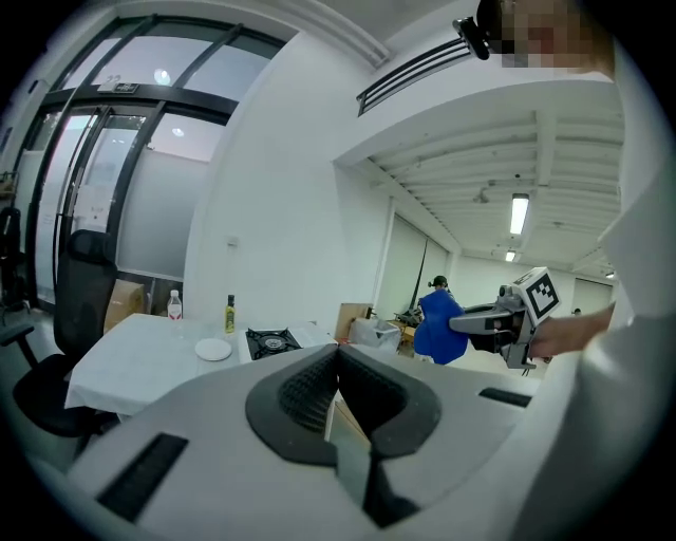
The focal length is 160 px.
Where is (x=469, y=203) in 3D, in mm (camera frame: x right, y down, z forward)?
(2198, -1057, 2082)

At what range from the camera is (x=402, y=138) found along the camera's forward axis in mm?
1124

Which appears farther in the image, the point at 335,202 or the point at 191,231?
the point at 335,202

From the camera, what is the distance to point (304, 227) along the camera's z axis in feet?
5.254

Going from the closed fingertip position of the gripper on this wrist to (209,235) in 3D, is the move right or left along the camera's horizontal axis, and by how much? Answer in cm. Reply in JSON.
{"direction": "left", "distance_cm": 107.1}

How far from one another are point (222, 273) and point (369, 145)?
5.934 feet

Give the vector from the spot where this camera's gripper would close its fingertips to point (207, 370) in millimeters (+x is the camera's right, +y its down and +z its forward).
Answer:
(-474, 321, 310)

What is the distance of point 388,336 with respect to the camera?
178.2 cm

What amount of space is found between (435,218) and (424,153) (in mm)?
2013

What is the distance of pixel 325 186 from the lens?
1.665m

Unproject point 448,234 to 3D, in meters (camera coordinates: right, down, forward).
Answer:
(2.940, -0.873, 3.652)

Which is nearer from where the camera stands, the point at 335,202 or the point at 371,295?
the point at 335,202

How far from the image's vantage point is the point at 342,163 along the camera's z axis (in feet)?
5.546

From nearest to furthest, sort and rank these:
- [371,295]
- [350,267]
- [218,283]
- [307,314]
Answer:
1. [218,283]
2. [307,314]
3. [350,267]
4. [371,295]

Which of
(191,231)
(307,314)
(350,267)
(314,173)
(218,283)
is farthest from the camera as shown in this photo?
(350,267)

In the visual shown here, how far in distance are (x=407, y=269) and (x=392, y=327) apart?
1535mm

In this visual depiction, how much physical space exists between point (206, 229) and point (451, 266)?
5637mm

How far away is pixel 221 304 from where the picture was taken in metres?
1.230

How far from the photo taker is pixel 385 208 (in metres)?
2.289

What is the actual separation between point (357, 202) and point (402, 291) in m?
2.102

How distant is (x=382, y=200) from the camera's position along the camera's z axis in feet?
7.345

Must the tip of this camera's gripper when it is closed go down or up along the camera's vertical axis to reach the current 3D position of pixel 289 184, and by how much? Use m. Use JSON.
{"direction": "up", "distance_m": 0.873}

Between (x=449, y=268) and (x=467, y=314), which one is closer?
(x=467, y=314)

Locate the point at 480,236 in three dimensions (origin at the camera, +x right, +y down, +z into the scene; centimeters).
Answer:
(353.7, -76.5, 311.2)

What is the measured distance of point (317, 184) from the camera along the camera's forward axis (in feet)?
5.268

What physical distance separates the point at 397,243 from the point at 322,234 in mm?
1676

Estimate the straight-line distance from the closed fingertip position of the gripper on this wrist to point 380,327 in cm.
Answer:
223.5
